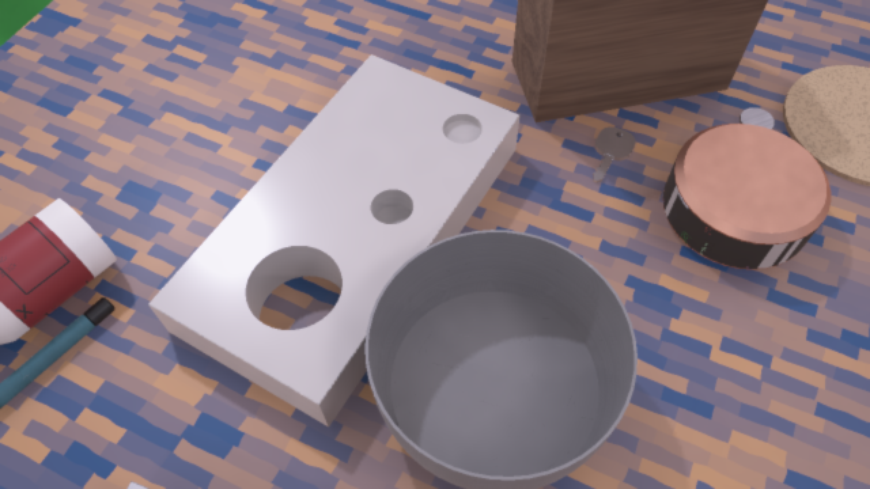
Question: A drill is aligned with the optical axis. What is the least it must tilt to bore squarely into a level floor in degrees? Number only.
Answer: 33

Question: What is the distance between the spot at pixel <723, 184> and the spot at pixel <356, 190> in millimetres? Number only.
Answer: 204

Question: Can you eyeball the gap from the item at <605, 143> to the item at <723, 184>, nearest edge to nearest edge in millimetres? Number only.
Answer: 28

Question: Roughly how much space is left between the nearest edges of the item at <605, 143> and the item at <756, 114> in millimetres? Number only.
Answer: 73

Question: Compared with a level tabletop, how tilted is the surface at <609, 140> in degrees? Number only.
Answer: 1

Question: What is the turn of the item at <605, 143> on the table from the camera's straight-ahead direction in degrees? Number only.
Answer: 30

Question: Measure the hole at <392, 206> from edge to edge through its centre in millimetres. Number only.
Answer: 24

